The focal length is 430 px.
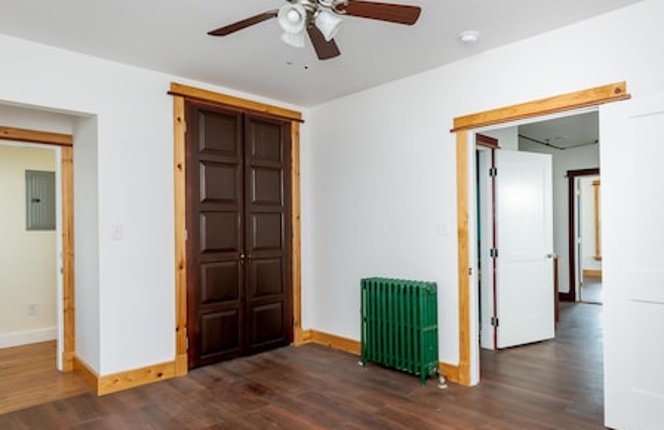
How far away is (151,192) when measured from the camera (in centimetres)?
380

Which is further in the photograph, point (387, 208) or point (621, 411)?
point (387, 208)

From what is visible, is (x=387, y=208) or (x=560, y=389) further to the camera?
(x=387, y=208)

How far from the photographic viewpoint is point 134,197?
3707mm

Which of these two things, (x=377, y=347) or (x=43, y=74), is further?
(x=377, y=347)

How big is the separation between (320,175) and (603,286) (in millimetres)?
2994

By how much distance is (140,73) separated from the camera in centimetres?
377

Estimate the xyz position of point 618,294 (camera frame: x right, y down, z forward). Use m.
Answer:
(1.82, 0.50, 2.69)

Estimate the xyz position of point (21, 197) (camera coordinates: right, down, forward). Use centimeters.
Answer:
(-359, -19, 514)

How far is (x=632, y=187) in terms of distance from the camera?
8.63 ft

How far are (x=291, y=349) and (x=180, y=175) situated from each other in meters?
2.11

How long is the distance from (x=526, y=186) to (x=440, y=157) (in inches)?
63.2

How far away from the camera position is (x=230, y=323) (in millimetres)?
4247

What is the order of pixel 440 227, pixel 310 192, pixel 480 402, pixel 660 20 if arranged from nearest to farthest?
1. pixel 660 20
2. pixel 480 402
3. pixel 440 227
4. pixel 310 192

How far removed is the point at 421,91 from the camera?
12.6 feet

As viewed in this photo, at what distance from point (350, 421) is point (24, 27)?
3435 mm

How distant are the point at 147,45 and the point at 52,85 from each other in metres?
0.77

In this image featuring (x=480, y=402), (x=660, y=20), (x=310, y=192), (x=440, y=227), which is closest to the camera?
(x=660, y=20)

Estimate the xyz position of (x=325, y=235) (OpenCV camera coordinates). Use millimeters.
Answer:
(-69, 226, 4838)

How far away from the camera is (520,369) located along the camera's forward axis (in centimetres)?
383

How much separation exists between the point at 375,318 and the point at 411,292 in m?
0.49

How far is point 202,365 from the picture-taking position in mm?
4054

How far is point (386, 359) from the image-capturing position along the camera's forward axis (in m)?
3.85
